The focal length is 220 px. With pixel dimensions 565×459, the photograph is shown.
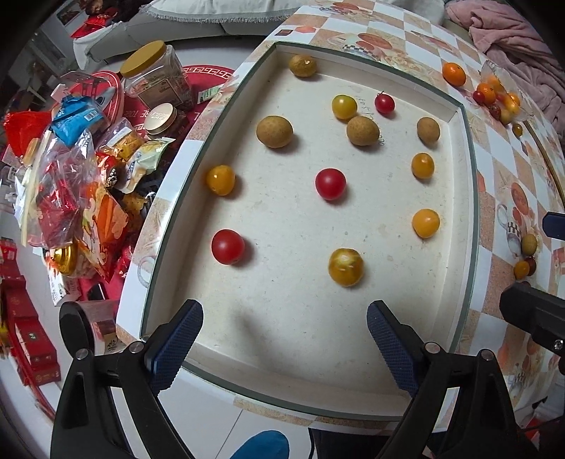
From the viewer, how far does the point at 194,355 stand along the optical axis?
12.9cm

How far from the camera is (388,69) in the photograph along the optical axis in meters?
0.147

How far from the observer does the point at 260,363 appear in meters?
0.138

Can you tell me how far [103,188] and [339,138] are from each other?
0.329 metres

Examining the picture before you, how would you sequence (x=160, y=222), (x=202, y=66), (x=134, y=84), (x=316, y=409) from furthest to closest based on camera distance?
(x=202, y=66), (x=134, y=84), (x=160, y=222), (x=316, y=409)

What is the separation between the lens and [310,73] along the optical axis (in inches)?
6.53

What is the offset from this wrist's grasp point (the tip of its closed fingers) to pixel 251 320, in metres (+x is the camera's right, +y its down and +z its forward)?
(-0.023, 0.020, 0.013)

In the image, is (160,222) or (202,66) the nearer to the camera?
(160,222)

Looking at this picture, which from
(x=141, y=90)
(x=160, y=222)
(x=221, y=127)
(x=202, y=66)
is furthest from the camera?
(x=202, y=66)

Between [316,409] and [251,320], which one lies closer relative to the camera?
[316,409]

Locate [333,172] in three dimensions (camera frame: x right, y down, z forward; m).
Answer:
(0.033, -0.046, 0.138)

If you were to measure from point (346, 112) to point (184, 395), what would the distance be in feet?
0.993

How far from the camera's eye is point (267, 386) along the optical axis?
0.118 metres

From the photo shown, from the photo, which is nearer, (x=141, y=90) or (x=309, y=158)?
(x=309, y=158)

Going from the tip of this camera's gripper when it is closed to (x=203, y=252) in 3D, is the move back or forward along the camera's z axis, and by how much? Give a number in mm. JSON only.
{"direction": "forward", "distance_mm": 22}

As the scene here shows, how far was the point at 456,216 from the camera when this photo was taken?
14.6cm

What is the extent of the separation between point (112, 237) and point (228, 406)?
0.284 metres

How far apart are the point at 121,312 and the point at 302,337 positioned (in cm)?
16.3

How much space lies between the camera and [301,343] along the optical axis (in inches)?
5.49

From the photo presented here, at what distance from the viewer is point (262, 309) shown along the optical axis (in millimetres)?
144

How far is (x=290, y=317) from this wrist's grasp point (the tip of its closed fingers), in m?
0.022

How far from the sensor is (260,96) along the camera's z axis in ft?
0.560

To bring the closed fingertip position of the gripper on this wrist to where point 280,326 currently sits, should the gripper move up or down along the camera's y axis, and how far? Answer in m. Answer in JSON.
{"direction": "down", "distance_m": 0.024}

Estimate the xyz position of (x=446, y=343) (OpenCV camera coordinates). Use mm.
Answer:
(117, 74, 112)

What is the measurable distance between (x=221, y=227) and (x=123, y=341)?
0.148 meters

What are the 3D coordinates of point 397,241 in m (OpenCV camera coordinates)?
(0.084, 0.000, 0.147)

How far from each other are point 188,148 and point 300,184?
0.111 metres
